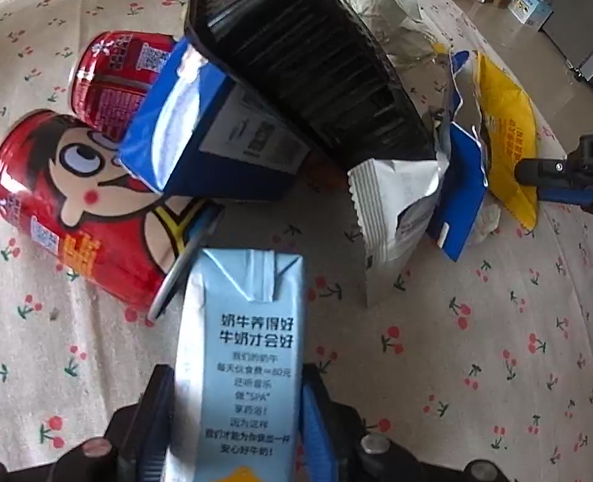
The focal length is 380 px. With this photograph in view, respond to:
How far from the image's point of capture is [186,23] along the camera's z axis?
0.08 meters

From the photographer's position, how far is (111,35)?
0.14 m

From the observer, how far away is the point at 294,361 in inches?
4.18

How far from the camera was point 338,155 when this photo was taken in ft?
0.39

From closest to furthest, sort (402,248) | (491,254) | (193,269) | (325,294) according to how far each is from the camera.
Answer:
(193,269), (402,248), (325,294), (491,254)

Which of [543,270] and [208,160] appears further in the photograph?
[543,270]

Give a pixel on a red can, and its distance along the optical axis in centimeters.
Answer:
(78,221), 10.6 centimeters

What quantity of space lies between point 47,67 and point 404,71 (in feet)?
0.79

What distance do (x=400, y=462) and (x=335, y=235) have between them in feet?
0.40

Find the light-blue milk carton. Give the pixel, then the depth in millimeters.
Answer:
(237,411), 96 millimeters

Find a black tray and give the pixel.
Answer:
(298, 49)

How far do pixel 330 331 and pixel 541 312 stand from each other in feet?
0.48

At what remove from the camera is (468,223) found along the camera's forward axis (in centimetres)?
14.8

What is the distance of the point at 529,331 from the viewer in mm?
191

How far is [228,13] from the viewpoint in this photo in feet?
0.25

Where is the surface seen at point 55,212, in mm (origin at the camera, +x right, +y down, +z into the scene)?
(-77, -11, 104)

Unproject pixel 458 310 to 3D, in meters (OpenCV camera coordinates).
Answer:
(0.086, 0.034, 0.183)

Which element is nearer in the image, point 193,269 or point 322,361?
point 193,269

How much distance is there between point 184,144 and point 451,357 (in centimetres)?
15.7

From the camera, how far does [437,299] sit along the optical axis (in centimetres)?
18.3
